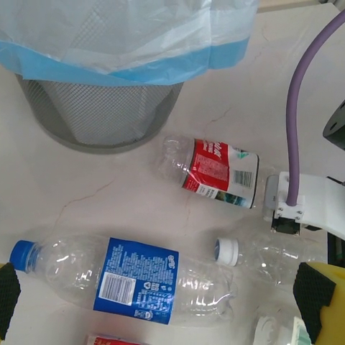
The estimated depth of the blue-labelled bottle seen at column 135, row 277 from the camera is 28.0cm.
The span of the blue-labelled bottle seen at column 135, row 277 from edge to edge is 6.9cm.
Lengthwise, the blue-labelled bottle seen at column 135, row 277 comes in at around 23.2cm.
